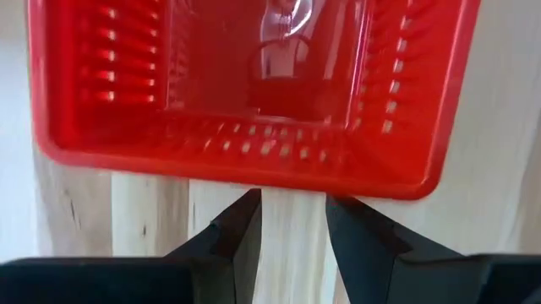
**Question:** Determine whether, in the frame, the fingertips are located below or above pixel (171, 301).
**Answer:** Above.

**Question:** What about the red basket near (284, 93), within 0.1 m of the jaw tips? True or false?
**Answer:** True.

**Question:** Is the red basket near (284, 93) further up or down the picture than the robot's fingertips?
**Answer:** Up.

